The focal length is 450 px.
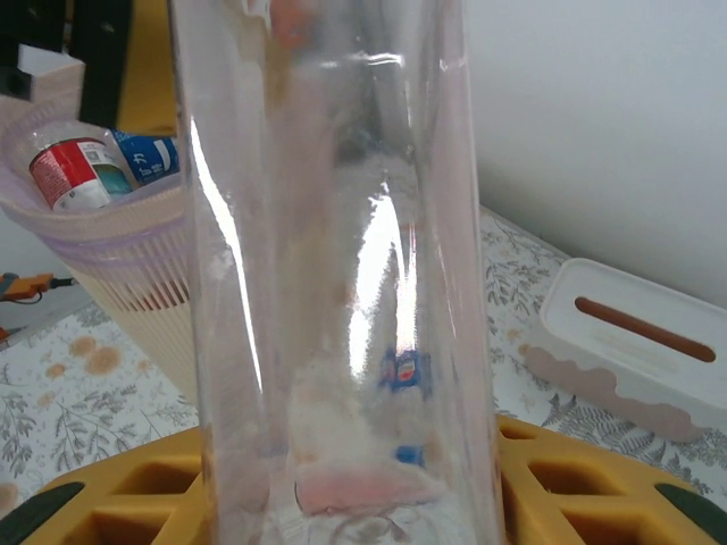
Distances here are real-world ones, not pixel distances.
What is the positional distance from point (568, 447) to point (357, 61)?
70 mm

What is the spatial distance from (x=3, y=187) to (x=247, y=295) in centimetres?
30.7

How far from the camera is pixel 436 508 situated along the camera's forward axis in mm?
57

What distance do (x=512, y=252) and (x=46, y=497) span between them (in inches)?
25.22

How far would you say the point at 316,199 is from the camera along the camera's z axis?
0.205 ft

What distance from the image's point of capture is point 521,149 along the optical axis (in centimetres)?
65.4

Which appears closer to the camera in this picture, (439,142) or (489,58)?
(439,142)

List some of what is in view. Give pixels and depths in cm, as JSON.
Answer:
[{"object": "bottle", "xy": [341, 227], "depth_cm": 6.2}]

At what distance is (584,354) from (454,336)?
43.4 cm

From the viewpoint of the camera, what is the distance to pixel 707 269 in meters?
0.54

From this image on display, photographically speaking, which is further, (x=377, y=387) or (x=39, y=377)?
(x=39, y=377)

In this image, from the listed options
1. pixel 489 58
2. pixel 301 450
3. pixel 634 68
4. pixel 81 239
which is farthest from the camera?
pixel 489 58

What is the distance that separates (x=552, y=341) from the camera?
0.45 metres

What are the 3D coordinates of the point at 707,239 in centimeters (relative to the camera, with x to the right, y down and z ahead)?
(40.2, -3.8, 52.0)

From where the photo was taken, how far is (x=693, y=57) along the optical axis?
447mm

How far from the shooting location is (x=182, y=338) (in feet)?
1.23

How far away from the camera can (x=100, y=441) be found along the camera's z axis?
474 millimetres

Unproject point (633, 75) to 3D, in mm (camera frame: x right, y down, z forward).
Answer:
(300, -219, 495)
